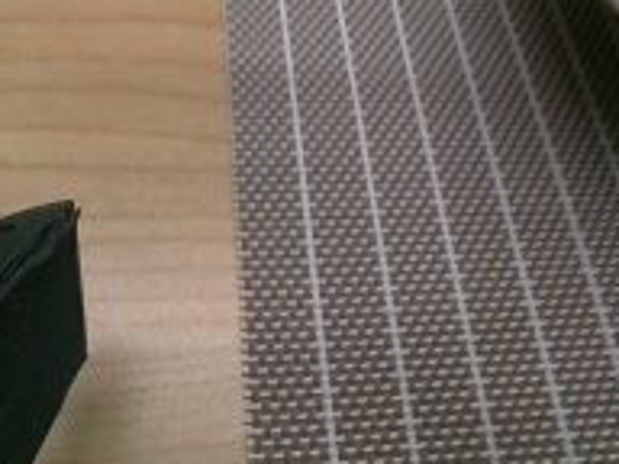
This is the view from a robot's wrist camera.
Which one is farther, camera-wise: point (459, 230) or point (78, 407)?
point (459, 230)
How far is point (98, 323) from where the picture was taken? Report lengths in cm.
11.6
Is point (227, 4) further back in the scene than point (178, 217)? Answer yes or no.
Yes.
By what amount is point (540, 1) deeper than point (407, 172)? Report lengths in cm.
2.6
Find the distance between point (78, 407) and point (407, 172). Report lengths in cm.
7.3
